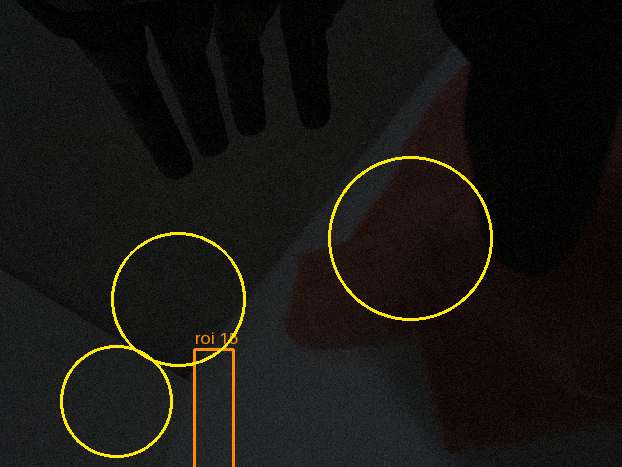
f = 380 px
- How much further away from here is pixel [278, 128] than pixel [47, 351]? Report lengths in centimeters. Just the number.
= 12.4
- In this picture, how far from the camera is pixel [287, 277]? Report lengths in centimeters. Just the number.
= 57.2
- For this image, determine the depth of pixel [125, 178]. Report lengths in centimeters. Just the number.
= 60.6
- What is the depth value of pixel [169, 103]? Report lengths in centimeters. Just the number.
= 59.4
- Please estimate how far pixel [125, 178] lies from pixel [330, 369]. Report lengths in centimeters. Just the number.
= 47.5
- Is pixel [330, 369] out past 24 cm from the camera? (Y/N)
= Y
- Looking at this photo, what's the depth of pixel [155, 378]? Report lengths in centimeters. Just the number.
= 61.7
